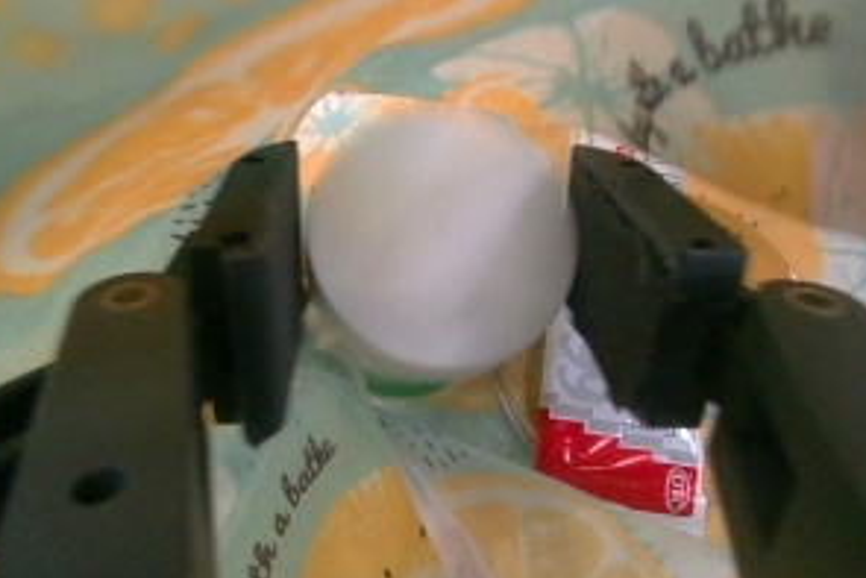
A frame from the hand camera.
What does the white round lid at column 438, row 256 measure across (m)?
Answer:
0.043 metres
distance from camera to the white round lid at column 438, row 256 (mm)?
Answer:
98 millimetres
